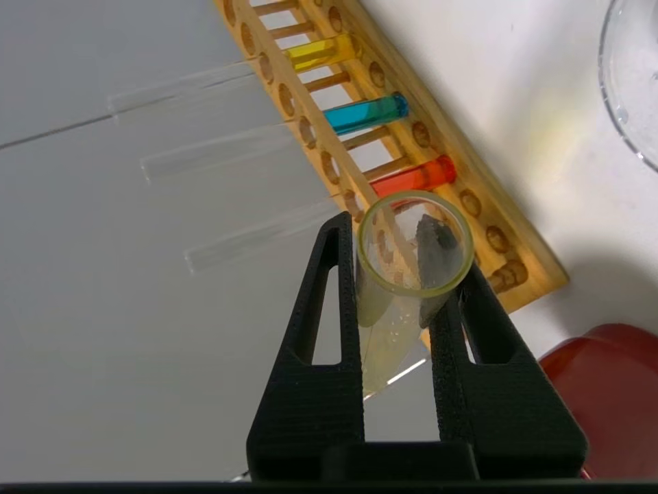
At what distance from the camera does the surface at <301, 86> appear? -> approximately 27.8 centimetres
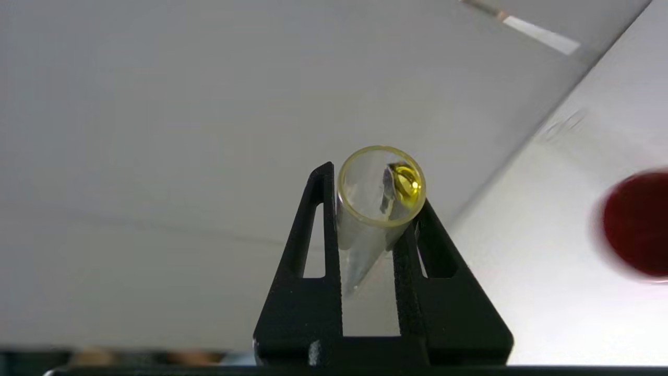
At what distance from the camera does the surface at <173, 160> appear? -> approximately 43.0 centimetres
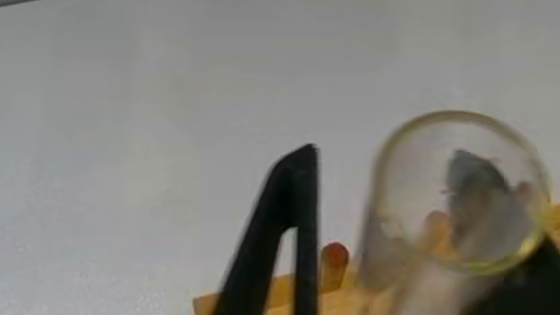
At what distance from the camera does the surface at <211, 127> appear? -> approximately 28.5 centimetres
